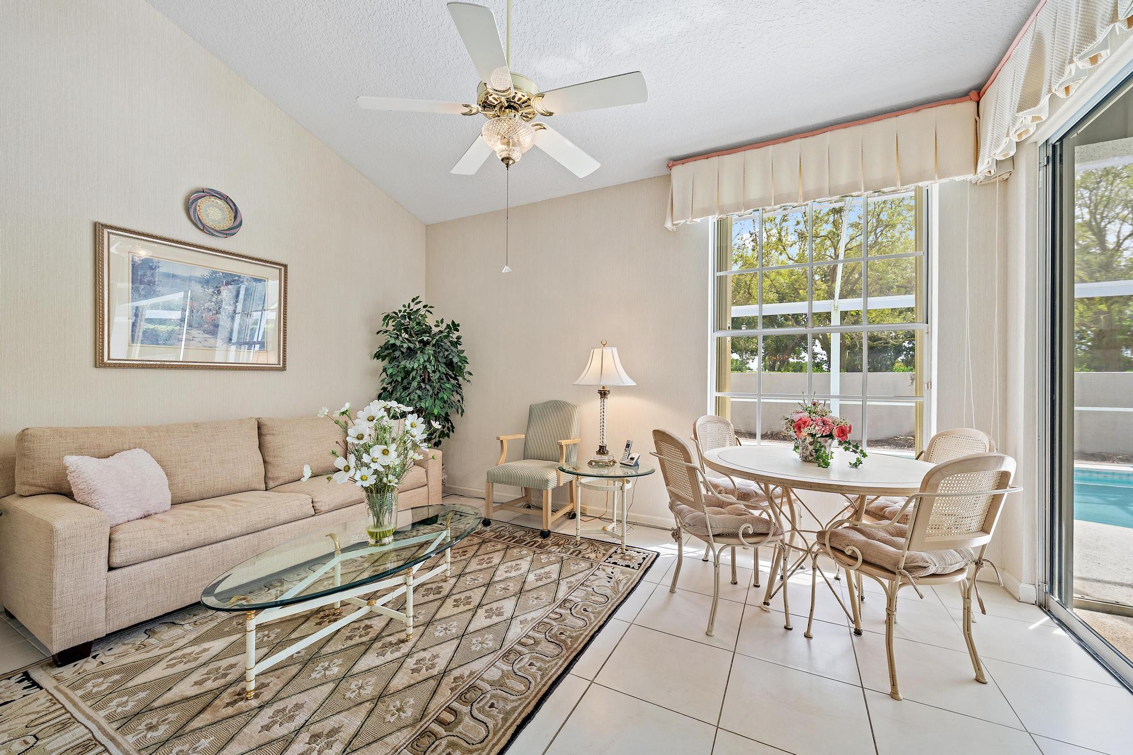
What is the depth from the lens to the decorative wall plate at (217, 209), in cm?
288.9
